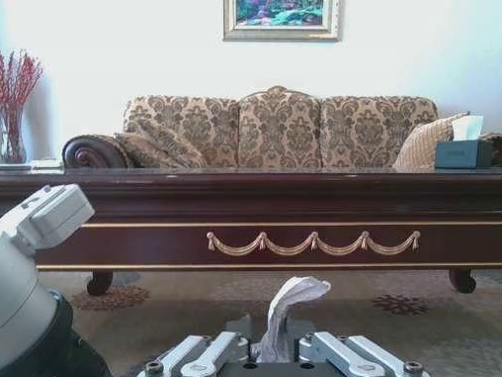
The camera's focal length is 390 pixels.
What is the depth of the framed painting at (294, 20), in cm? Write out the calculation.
Actual size ≈ 77.5 cm
Edges: (224, 20), (338, 20)
Size in pixels = 338 − 224 = 114 px
Depth = focal length × actual size ÷ size in pixels = 390 × 77.5 ÷ 114 = 265.1 cm
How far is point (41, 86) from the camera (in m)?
2.709
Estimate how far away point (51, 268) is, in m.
0.828
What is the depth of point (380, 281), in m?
1.734
